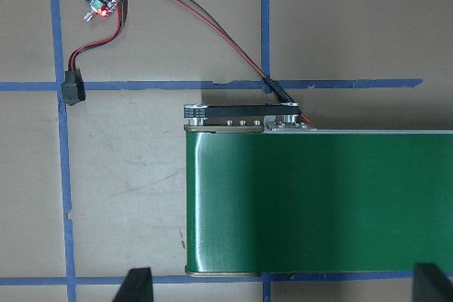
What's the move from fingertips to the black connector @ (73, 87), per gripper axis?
left: 0.21 metres, then up: 0.06 metres, then forward: 0.33 metres
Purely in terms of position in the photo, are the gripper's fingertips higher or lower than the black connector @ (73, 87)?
lower
